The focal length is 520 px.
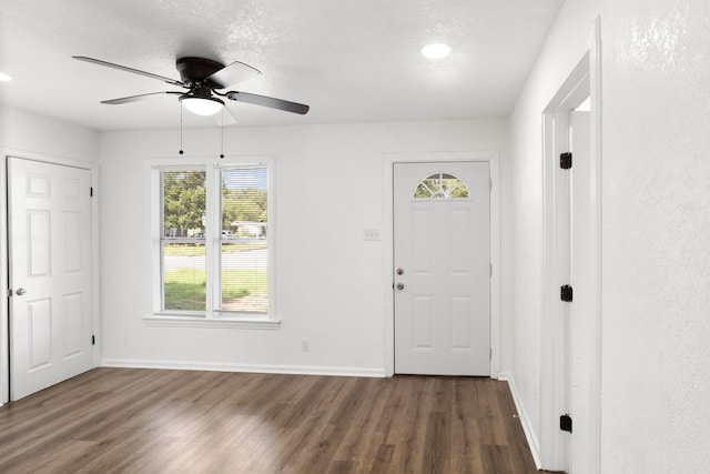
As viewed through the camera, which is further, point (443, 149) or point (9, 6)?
point (443, 149)

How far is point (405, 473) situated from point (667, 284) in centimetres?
216

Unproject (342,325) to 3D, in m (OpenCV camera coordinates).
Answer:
(-0.12, 0.86, 5.01)

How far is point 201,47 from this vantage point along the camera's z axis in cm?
283

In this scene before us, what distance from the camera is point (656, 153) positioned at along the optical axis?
4.14 feet

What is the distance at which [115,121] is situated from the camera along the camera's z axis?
4832 millimetres

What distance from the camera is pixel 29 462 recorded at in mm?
3131

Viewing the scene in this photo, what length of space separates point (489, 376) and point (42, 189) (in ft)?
14.4

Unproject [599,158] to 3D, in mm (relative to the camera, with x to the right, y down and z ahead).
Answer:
(803, -259, 1701)

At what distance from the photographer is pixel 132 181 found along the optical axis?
530 centimetres

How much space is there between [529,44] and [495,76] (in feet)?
1.95

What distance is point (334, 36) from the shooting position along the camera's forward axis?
272 cm

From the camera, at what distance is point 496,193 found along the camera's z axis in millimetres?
4785

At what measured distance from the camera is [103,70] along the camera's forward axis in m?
3.29

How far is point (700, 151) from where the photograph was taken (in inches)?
41.2

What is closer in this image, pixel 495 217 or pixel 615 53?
pixel 615 53

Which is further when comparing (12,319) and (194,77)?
(12,319)

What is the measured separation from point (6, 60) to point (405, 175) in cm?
319

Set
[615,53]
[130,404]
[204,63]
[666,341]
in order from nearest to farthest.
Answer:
[666,341]
[615,53]
[204,63]
[130,404]

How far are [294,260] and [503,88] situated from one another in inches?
98.4

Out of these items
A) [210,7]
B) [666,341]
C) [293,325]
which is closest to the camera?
[666,341]

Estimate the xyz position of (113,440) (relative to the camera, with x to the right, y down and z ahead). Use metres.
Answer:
(-1.60, 1.35, 3.45)

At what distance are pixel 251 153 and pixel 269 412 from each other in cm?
248
